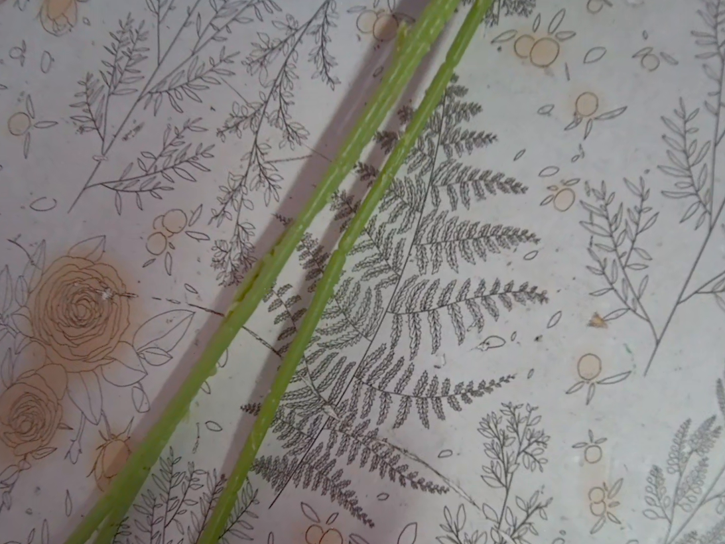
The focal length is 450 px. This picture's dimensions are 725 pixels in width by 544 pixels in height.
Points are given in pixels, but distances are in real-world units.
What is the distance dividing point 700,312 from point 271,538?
0.161 m

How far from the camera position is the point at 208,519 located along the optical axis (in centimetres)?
15.1

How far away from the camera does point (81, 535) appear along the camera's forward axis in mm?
148

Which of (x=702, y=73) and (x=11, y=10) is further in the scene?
(x=11, y=10)

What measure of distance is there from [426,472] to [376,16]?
15.5 centimetres

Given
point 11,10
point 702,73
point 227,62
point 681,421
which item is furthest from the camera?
point 11,10

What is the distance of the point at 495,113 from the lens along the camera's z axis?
16.2cm

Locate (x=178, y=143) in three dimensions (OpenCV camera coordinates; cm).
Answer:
(-6.8, -4.3, 18.3)

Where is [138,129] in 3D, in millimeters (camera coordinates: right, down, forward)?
(-83, -49, 187)

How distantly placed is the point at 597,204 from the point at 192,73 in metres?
0.156

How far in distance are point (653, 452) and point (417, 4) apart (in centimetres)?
16.9

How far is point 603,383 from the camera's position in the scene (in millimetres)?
137

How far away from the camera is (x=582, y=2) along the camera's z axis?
0.164 meters

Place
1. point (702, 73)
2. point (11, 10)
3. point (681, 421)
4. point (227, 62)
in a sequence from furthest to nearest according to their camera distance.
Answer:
point (11, 10) > point (227, 62) > point (702, 73) > point (681, 421)

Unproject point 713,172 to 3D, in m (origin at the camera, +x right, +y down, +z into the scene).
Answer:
(0.119, -0.031, 0.144)

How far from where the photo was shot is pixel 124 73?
0.193 m

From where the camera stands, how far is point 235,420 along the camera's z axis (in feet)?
0.518

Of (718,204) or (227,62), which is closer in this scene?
(718,204)

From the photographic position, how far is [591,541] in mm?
127

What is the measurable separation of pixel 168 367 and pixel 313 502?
6.9 cm

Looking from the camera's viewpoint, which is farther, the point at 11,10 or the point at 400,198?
the point at 11,10

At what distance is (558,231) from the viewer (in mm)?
150

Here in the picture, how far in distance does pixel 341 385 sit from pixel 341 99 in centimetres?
9.7
